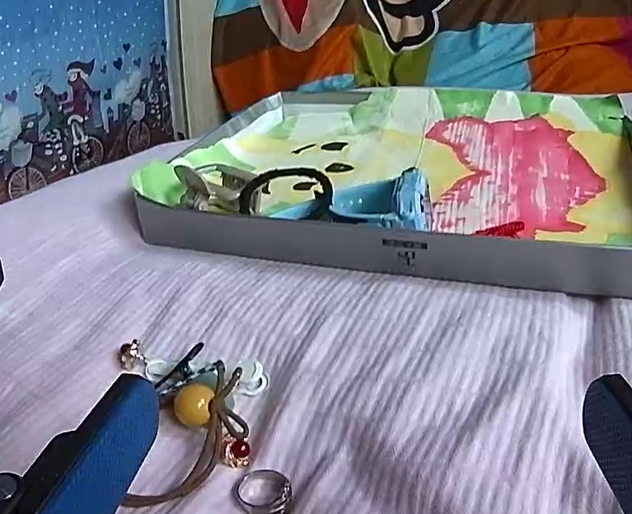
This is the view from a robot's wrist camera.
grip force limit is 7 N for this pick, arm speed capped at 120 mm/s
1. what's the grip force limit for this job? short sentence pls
The grip force limit is 7 N.
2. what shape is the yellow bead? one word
Round
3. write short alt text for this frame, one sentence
Small jewelry and hair accessories lie on a pale striped bedspread in front of a shallow gray box with a painted lining.
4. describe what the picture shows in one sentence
A gripper's two blue jaws frame a ring and some small trinkets on a light pinkish cloth, with a gray tray holding a black hair tie, a blue clip-like item and other bits behind them.
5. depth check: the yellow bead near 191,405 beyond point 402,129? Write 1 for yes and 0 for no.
0
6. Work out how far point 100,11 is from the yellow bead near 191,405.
110.3 centimeters.
